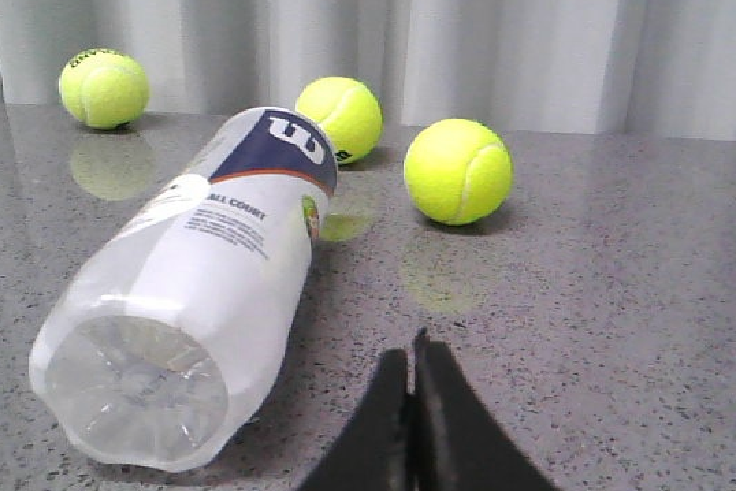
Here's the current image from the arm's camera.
Operator: How broad is the tennis can (centimeters)? Digits only.
Robot: 7.4
